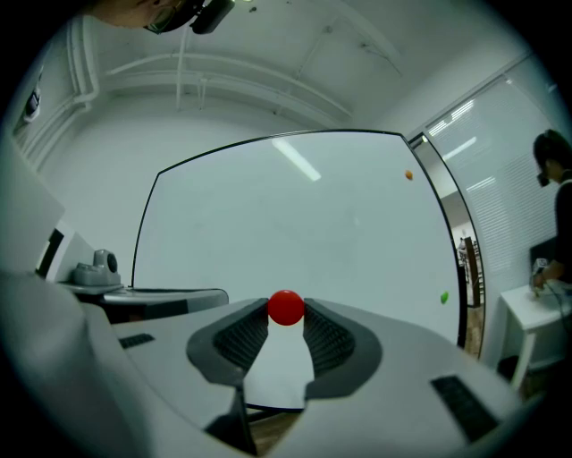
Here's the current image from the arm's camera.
Prompt: Which is nearer to the camera, would you say: the surface at <272, 351> or the surface at <274, 318>?
Response: surface at <274, 318>

Prompt: Camera-to-surface at <194, 232> range in cm? Leave out the unit.
Response: 37.0

Prompt: Which has more distance from the camera: the surface at <304, 251> or the surface at <214, 161>?
Response: surface at <214, 161>

Prompt: Guess how far the surface at <163, 217> is from the lens. Measure in cm. Leave out the unit.
Response: 40.8

Prompt: How far away does the surface at <371, 185> sit from the point where this was shot in cm? Leave out the unit.
Response: 35.7

Prompt: How much distance lies between the surface at <214, 161> and the surface at <272, 351>, point to point in cm? Leave out the unit.
Response: 64.3

Prompt: The surface at <274, 318> and the surface at <194, 232>: distance in cm? Leave out the unit.
Response: 39.2

Prompt: Estimate the real-world distance between the surface at <304, 251> and the surface at <371, 185>. Measure in cm. Leave out the unit.
Response: 28.5

